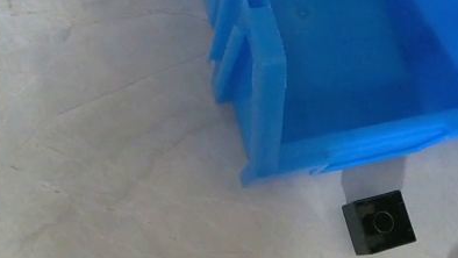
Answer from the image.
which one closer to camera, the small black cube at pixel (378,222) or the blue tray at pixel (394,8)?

The small black cube

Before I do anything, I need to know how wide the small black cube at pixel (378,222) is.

About 3.6 cm

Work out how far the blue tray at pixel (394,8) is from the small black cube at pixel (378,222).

About 15.3 cm

